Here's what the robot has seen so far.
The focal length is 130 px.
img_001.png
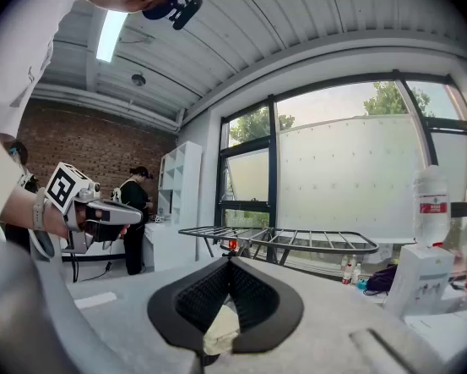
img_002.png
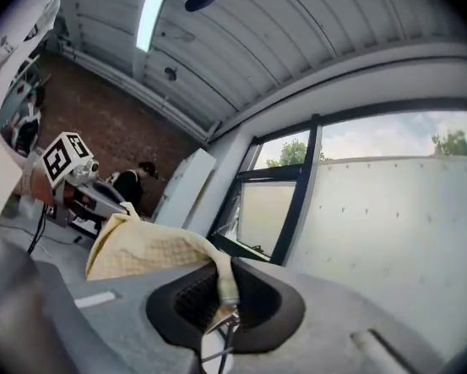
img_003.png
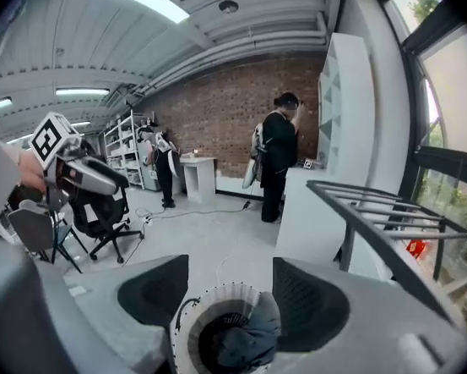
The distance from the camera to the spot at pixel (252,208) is 1.93 m.
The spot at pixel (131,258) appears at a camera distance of 0.95 m.
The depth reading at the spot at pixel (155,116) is 2.67 m.
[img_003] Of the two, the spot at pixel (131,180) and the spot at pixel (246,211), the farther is the spot at pixel (131,180).
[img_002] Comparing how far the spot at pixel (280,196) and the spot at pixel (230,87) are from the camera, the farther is the spot at pixel (230,87).
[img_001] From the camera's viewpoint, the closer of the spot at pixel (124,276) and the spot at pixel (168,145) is the spot at pixel (124,276).
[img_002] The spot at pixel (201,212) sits 1.36 m from the camera.
